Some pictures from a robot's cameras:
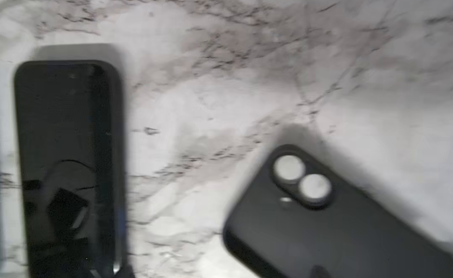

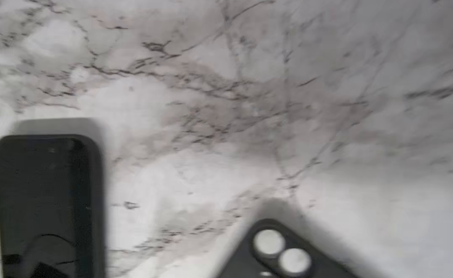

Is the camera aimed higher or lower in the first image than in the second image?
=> lower
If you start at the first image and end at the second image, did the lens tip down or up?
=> up
